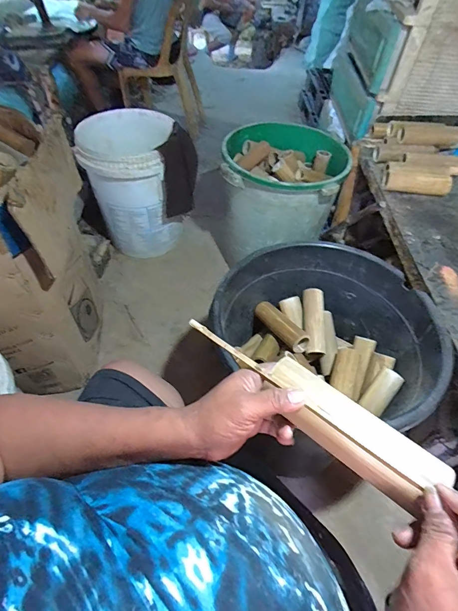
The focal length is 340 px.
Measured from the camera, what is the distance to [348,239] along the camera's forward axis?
150.0cm

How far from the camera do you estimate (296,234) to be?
1233 mm

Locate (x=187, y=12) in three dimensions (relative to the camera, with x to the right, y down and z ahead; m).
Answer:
(-0.254, -1.790, 2.068)

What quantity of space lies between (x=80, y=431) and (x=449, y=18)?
56.07 inches

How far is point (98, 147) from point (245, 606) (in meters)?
1.47

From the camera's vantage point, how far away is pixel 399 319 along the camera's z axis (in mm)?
835

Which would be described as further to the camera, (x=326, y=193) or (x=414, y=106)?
(x=414, y=106)

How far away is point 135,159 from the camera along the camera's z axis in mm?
1179

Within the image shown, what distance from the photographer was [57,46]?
161.5 centimetres

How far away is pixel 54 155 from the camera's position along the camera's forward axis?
86.4 cm

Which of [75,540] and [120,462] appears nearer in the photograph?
[75,540]

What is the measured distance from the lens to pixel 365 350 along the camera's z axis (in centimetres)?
84.4

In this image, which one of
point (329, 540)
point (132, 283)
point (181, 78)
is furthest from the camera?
point (181, 78)

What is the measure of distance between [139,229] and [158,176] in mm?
278

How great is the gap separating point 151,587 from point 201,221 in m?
1.66

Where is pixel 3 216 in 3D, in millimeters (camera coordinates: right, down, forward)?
(-439, -174, 661)

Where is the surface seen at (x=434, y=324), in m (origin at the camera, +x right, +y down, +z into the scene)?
(0.428, 0.039, 0.706)

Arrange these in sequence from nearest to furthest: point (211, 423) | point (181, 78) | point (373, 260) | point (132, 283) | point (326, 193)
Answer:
point (211, 423) → point (373, 260) → point (326, 193) → point (132, 283) → point (181, 78)

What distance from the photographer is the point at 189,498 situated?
0.30 meters

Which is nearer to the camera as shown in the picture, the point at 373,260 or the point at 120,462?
the point at 120,462

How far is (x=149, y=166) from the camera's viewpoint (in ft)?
4.01

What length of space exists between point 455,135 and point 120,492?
4.333ft

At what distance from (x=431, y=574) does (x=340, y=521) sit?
81.8 centimetres
